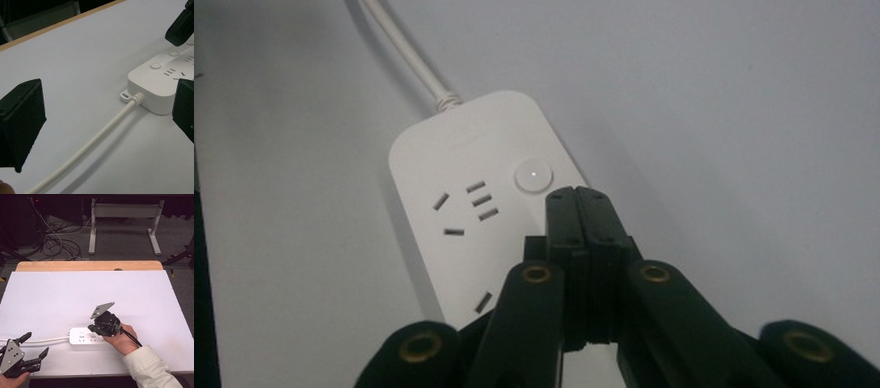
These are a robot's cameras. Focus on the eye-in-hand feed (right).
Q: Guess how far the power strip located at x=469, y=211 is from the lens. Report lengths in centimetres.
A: 13.4 cm.
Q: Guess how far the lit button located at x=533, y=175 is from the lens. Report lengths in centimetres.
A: 13.7 cm.
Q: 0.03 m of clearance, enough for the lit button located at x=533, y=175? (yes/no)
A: Yes.
